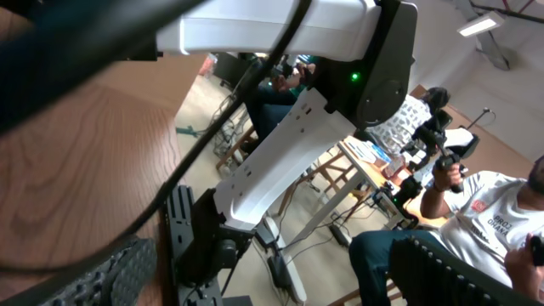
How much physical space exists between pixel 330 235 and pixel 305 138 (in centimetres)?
244.8

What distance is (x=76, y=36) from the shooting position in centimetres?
14.1

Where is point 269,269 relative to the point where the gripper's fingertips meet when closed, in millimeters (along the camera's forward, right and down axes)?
(1737, -32, 734)

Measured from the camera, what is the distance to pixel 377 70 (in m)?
0.24

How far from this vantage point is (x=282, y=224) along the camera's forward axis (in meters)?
2.23

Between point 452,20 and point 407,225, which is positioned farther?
point 452,20

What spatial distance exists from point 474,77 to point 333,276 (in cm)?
410.2

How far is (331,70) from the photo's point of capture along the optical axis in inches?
10.91

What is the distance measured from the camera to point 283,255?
1.91 metres

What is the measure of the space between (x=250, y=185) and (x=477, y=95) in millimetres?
5099

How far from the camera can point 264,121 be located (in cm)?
174.9

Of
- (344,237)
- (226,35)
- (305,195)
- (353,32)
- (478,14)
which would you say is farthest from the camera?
(478,14)

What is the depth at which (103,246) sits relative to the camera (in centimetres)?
41.1

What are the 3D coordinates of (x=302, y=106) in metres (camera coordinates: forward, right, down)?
(0.317, 0.032, -0.054)

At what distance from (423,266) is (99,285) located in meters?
0.09

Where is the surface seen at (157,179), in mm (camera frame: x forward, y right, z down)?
(590, -249, 56)

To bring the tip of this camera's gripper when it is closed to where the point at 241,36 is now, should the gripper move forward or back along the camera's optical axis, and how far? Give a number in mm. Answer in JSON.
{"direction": "forward", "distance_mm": 100}

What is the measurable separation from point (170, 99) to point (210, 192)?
1.761 feet

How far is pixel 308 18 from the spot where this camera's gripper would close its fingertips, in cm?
17.7

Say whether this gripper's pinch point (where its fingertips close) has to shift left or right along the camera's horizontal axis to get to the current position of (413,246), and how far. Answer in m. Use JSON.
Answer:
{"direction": "right", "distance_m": 0.046}

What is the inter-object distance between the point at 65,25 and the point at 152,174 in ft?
1.61

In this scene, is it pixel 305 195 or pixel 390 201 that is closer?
pixel 390 201

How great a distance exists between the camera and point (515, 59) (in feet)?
12.76

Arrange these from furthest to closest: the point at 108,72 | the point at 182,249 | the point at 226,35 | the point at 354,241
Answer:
the point at 354,241 > the point at 108,72 > the point at 182,249 > the point at 226,35

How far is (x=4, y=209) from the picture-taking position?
14.64 inches

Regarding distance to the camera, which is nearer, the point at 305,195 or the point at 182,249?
the point at 182,249

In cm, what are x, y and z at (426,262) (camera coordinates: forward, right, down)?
(8.1, 4.5, 3.2)
